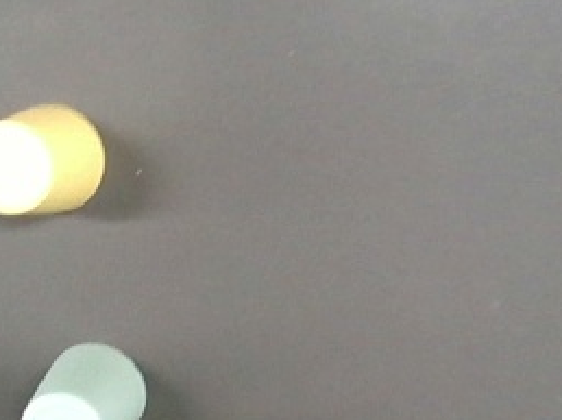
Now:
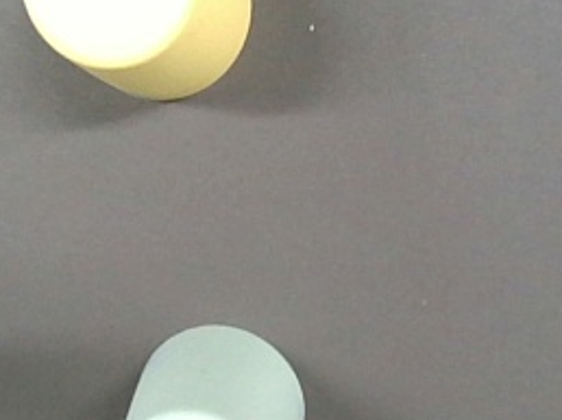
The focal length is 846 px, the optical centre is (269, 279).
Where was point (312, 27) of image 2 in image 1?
[140, 171]
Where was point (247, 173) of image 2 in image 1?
[106, 254]
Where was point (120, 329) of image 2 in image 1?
[37, 346]
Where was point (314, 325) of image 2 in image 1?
[150, 342]
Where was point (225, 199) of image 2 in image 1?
[94, 269]
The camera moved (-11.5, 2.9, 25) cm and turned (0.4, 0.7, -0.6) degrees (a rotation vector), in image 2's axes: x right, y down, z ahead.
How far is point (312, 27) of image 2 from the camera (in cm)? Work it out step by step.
Same point in image 1: (140, 171)
Lens distortion: small
Without the rotation = (140, 171) rotated by (-0.4, -0.7, 0.6) degrees = (131, 175)
Parallax in x = 131 − 312 = -181 px
Pixels from centre = 131 − 269 = -138 px
Depth = (focal length × move right − pixels from centre × move ahead) / parallax = (846 × (-11.5) − (-138) × 25) / (-181) = (-9729 − (-3450)) / (-181) = -6279 / (-181) = 34.7 cm
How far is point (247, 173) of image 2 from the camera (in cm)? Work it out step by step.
Same point in image 1: (106, 254)
Lens distortion: small
Without the rotation = (106, 254) rotated by (-0.4, -0.7, 0.6) degrees = (96, 258)
Parallax in x = 96 − 247 = -151 px
Pixels from centre = 96 − 269 = -173 px
Depth = (focal length × move right − pixels from centre × move ahead) / parallax = (846 × (-11.5) − (-173) × 25) / (-151) = (-9729 − (-4325)) / (-151) = -5404 / (-151) = 35.8 cm
